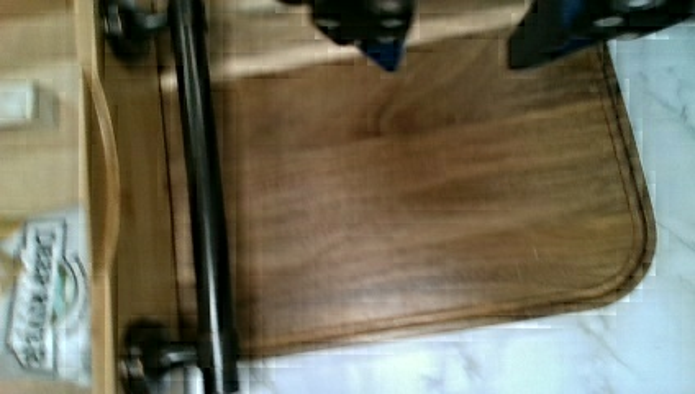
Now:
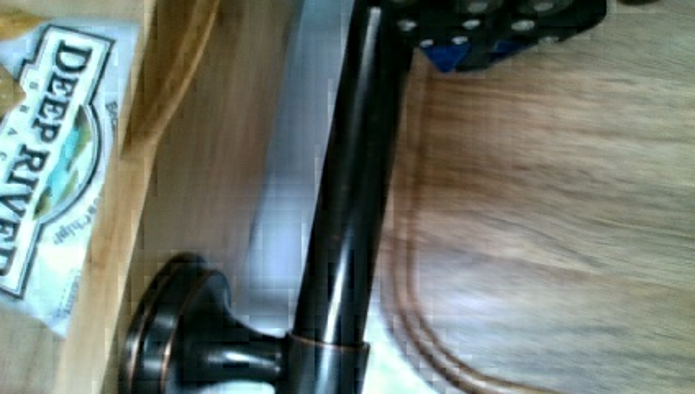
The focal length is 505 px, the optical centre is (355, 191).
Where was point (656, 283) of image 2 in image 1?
[274, 269]
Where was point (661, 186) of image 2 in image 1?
[265, 217]
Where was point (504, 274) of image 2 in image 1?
hidden
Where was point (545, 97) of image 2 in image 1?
hidden
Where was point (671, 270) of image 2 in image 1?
[280, 259]
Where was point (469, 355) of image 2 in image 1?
hidden
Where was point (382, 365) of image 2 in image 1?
hidden
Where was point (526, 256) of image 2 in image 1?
hidden
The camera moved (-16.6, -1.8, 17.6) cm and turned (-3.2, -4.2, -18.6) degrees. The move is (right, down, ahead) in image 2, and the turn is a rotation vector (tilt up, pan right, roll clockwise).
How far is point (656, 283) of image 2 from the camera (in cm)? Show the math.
Same point in image 1: (274, 269)
Lens distortion: small
Without the rotation = (274, 269) rotated by (3.2, 4.2, 18.6) degrees = (296, 217)
Disparity in x = 296 - 656 = -360 px
Pixels from centre = 296 - 355 = -59 px
Depth = (focal length × move right - pixels from centre × move ahead) / disparity = (505 × (-16.6) - (-59) × 17.6) / (-360) = (-8383 - (-1038.4)) / (-360) = -7344.6 / (-360) = 20.4 cm
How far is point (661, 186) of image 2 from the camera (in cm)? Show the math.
Same point in image 1: (265, 217)
Lens distortion: small
Without the rotation = (265, 217) rotated by (3.2, 4.2, 18.6) degrees = (303, 165)
Disparity in x = 303 - 661 = -358 px
Pixels from centre = 303 - 355 = -52 px
Depth = (focal length × move right - pixels from centre × move ahead) / disparity = (505 × (-16.6) - (-52) × 17.6) / (-358) = (-8383 - (-915.2)) / (-358) = -7467.8 / (-358) = 20.9 cm
